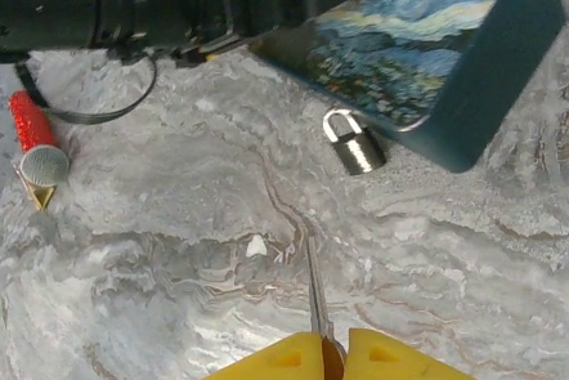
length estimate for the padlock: 1.9 in
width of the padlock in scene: 1.0 in
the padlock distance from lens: 13.6 in
